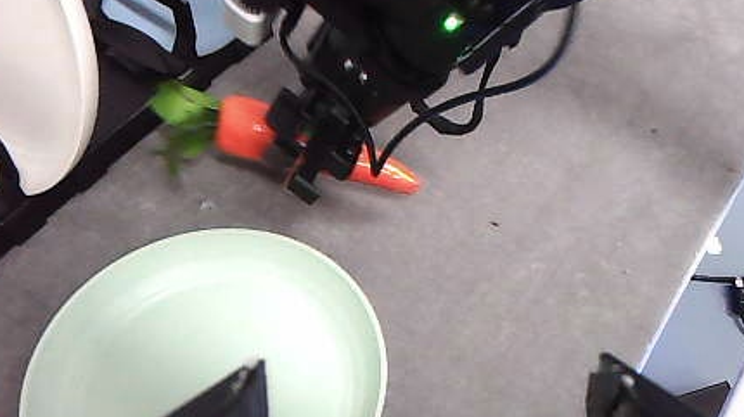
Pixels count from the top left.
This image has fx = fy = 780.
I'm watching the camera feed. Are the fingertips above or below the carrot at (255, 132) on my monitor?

below

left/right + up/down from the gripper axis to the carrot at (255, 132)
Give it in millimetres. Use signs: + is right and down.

[-120, 56]

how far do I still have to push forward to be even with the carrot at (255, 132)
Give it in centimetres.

40.6

